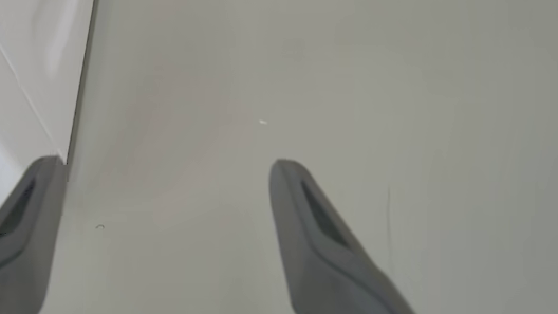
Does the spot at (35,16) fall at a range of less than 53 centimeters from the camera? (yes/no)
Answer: Yes
